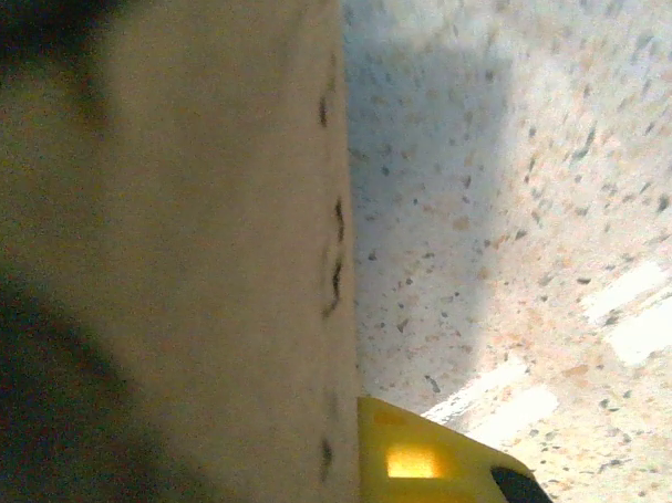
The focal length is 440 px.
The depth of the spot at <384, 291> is 14.1 centimeters.
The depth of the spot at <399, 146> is 12.5 centimeters.
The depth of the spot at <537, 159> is 11.9 centimeters.
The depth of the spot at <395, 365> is 14.9 centimeters.
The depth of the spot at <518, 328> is 13.5 centimeters.
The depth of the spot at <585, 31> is 10.7 centimeters.
